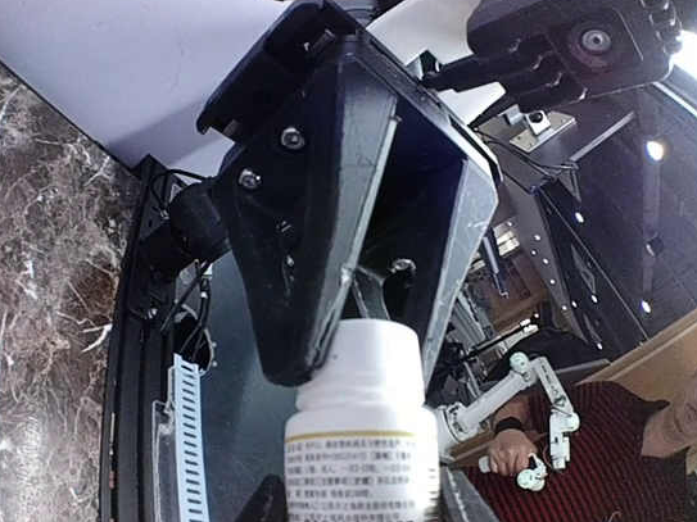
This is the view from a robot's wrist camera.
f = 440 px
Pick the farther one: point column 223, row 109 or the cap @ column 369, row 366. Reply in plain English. In this photo, of point column 223, row 109 and the cap @ column 369, row 366, the more distant one is point column 223, row 109.
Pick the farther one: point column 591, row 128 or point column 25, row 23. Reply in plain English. In this photo, of point column 591, row 128 and point column 25, row 23, the more distant one is point column 591, row 128.
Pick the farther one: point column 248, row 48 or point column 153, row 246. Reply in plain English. In this photo, of point column 248, row 48 and point column 153, row 246, the more distant one is point column 248, row 48.
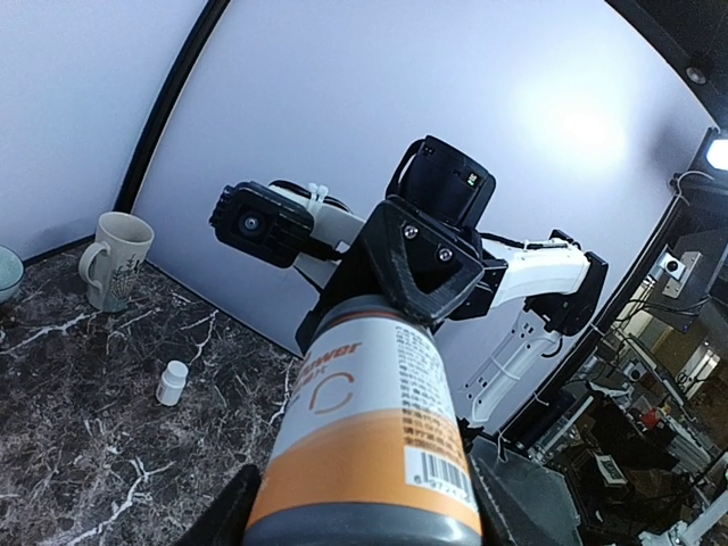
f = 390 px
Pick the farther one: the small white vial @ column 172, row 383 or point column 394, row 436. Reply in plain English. In this photo, of the small white vial @ column 172, row 383 and point column 394, row 436, the more distant one is the small white vial @ column 172, row 383.
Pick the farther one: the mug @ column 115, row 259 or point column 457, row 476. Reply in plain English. In this photo, of the mug @ column 115, row 259 and point column 457, row 476, the more distant one is the mug @ column 115, row 259.
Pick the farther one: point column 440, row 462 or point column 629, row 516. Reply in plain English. In this photo, of point column 440, row 462 and point column 629, row 516, the more distant one is point column 629, row 516.
